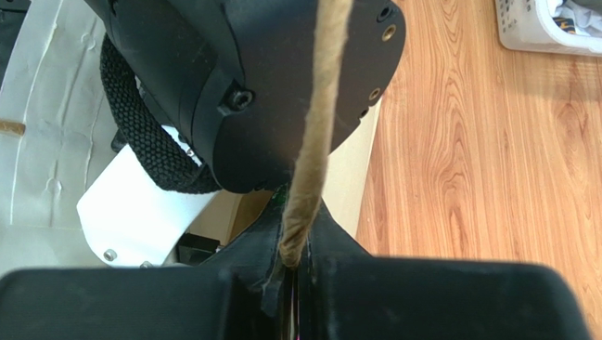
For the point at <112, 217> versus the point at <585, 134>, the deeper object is the point at <585, 134>.
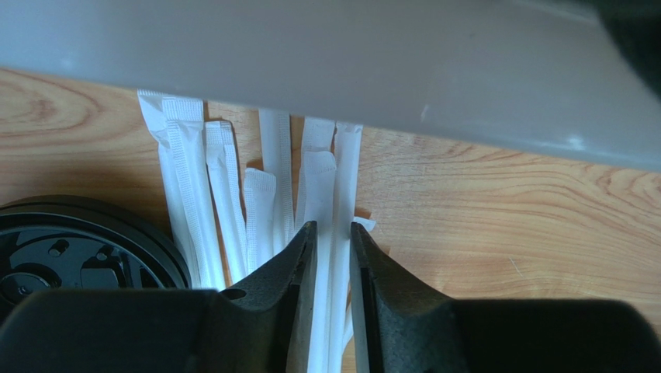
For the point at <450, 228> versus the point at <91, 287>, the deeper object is the point at <450, 228>.
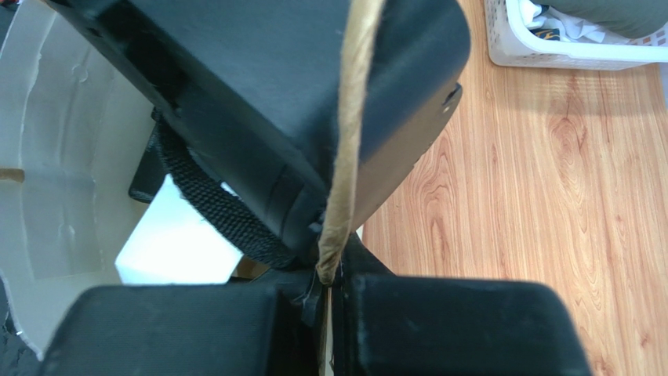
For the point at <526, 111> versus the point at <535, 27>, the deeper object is the point at <526, 111>.
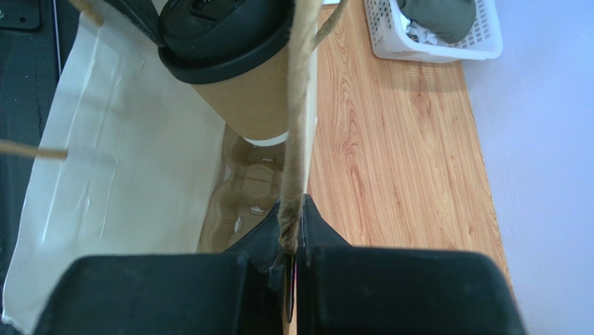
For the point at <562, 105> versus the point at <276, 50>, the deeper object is the point at <562, 105>.
